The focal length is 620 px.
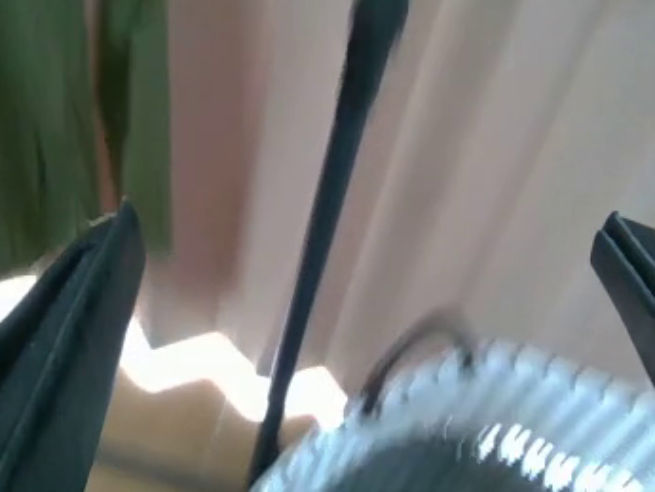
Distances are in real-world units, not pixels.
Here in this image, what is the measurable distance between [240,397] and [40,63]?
59.2 centimetres

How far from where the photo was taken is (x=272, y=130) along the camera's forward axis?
761 millimetres

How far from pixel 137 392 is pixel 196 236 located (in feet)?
0.89

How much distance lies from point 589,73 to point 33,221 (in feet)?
1.97

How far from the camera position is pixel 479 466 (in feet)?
2.34

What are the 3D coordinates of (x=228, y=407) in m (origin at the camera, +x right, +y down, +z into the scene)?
(-0.154, 0.251, 0.960)

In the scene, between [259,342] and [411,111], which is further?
[259,342]

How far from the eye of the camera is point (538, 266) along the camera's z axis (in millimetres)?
801

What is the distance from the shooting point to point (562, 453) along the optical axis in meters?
0.67

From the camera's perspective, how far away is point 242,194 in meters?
0.83

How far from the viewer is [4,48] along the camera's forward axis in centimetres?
53.1

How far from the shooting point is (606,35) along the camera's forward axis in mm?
619

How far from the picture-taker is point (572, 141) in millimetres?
693

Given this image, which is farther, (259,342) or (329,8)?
(259,342)

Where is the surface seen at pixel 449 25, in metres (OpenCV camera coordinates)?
(0.125, -0.226, 0.644)

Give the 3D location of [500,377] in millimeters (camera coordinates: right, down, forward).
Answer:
(179, 136, 643)

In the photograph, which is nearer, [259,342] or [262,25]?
[262,25]

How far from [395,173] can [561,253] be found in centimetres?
23.3

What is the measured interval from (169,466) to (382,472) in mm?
330

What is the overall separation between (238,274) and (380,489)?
35.9 centimetres

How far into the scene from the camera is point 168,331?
975mm
